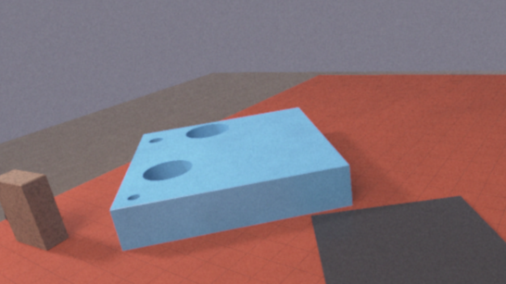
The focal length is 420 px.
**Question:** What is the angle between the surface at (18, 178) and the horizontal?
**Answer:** 0°

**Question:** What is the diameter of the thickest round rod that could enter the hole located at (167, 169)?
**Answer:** 40 millimeters

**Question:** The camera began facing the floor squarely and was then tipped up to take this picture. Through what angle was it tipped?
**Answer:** 71°

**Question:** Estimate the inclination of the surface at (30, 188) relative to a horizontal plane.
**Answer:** 89°

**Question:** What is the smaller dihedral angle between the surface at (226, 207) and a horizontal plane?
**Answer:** 90°

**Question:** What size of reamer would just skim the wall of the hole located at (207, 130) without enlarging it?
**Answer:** 44 millimeters

